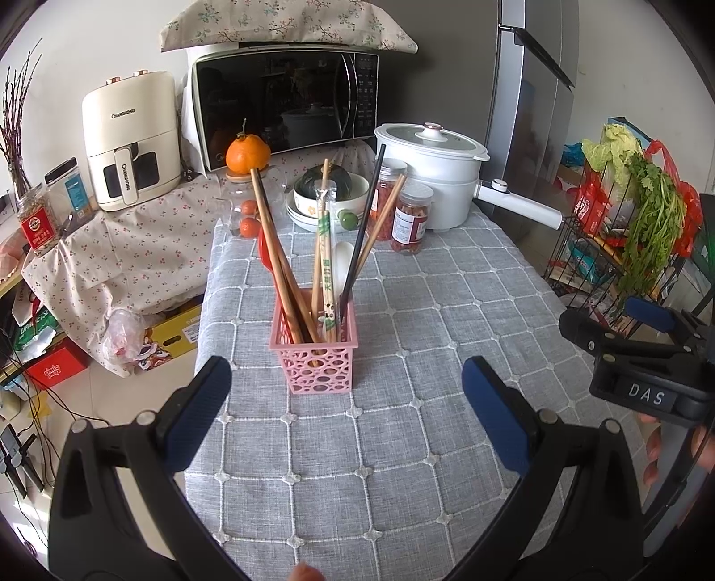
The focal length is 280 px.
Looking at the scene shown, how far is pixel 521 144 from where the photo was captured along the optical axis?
1.897ft

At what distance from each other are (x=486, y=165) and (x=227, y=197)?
63.6cm

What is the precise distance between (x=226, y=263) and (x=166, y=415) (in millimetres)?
417

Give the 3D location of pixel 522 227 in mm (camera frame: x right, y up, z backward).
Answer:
(768, 238, -1002)

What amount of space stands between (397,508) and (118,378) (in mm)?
800

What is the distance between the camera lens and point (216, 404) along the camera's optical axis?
0.087 metres

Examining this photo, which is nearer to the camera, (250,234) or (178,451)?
(178,451)

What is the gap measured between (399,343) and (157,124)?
0.615 m

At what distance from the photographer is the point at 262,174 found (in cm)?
45.3

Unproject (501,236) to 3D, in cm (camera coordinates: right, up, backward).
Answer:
(34.5, 10.0, -53.5)

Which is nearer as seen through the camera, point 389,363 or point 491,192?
point 389,363

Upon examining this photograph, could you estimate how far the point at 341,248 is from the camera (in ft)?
0.836

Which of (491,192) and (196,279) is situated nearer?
(491,192)

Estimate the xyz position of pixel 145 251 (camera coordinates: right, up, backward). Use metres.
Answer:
(-0.454, 0.069, -0.501)

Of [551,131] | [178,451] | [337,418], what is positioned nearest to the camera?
[178,451]

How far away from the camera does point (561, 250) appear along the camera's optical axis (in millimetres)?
517

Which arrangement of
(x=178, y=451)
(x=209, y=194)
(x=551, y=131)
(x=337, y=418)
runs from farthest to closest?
(x=551, y=131) > (x=209, y=194) > (x=337, y=418) > (x=178, y=451)

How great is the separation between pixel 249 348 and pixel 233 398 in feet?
0.236

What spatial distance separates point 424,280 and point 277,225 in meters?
0.306

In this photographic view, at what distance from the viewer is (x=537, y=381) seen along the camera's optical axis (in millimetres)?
285

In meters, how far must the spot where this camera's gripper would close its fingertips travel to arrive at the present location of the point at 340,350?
0.109

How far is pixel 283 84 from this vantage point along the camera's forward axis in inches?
18.04

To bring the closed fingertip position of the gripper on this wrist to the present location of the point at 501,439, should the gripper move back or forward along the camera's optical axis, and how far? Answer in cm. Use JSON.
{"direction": "back", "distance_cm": 6.2}

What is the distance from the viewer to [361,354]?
1.088 feet

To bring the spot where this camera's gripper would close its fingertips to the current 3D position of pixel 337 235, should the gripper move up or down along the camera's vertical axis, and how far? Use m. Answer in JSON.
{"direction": "up", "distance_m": 0.122}

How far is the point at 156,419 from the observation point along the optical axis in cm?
6.1

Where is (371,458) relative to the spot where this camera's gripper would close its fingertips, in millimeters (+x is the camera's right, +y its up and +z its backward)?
(26, -143, -104)
